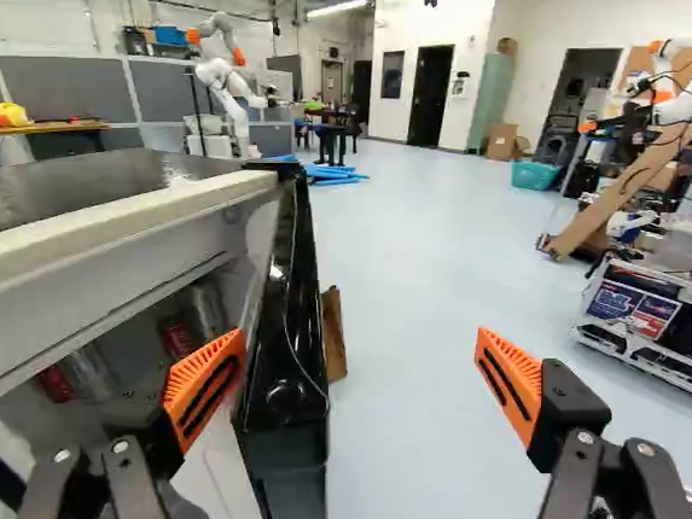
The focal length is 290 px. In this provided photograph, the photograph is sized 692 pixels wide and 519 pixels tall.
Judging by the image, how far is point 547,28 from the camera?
5.275 meters

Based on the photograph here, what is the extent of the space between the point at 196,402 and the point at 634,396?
156.1 cm

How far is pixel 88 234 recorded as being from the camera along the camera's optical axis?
25.9 cm

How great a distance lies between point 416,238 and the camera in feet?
7.374

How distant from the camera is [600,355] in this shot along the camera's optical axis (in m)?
1.201

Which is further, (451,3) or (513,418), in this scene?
(451,3)

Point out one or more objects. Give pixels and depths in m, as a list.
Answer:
- fridge (105, 273): 0.360 m

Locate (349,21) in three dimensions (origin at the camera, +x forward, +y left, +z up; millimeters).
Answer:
(7364, -103, 5919)

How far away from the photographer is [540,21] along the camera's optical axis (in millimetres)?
5314

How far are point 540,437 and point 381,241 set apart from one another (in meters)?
2.074

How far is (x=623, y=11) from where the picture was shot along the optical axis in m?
4.491

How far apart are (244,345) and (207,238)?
37.0cm

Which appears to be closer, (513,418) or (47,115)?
(513,418)

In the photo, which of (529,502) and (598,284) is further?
(598,284)

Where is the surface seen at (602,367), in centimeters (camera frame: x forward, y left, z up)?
(114.1, -109.7, -46.3)

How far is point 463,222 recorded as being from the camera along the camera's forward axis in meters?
2.605

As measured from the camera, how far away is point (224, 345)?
0.155m

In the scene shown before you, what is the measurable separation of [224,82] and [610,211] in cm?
293.6
